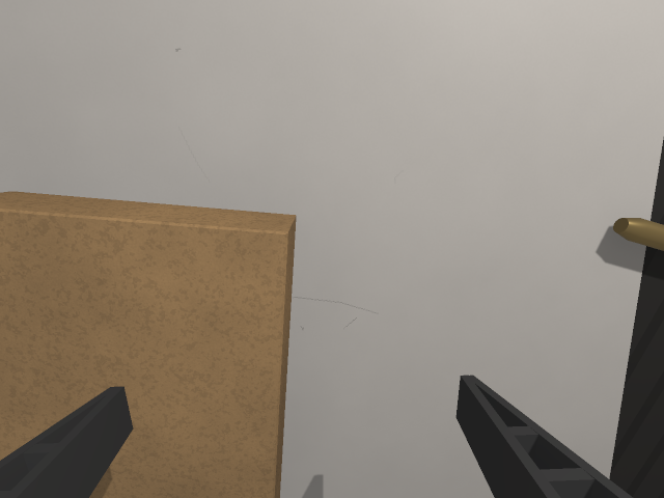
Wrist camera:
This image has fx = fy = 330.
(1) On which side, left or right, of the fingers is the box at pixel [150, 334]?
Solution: Left.
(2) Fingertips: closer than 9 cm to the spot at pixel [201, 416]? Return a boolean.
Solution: True
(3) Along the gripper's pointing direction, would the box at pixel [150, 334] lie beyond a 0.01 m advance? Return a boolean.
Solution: True
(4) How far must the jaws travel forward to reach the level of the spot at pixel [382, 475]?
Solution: 6.3 cm.
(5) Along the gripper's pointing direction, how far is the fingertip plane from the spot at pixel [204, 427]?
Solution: 2.9 cm.
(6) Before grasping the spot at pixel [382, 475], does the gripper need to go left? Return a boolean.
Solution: False
